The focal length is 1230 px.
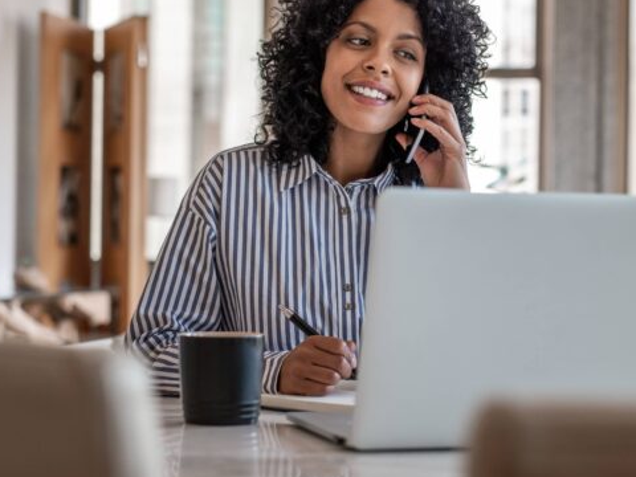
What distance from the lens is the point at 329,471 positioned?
3.58 ft

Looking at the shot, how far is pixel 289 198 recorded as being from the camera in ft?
6.63

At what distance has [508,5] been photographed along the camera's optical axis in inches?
296

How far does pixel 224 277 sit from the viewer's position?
6.49ft

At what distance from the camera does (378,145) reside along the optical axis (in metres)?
2.16

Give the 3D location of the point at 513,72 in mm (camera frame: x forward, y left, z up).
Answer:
(7466, -1178, 1002)

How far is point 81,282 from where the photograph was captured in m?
7.49

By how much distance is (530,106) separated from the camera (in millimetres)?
7473

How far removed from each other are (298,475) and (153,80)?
272 inches

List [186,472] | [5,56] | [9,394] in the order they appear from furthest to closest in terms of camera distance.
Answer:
[5,56], [186,472], [9,394]

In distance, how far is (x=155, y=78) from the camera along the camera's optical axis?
25.6 feet

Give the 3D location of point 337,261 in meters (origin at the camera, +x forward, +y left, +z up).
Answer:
(2.00, -0.03, -0.04)

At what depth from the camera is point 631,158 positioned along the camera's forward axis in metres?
7.35

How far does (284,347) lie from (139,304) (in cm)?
24

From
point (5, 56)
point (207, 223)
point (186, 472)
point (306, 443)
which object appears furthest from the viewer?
point (5, 56)

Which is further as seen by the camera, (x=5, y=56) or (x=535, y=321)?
(x=5, y=56)

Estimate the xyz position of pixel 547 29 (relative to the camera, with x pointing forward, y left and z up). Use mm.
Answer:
(7447, -1381, 1253)

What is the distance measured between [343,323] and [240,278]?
0.18 metres

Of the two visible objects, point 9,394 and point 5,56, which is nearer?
point 9,394

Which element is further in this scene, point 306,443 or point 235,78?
point 235,78

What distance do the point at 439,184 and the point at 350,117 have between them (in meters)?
0.19

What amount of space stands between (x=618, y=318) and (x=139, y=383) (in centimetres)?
69

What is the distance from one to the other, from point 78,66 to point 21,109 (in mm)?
443
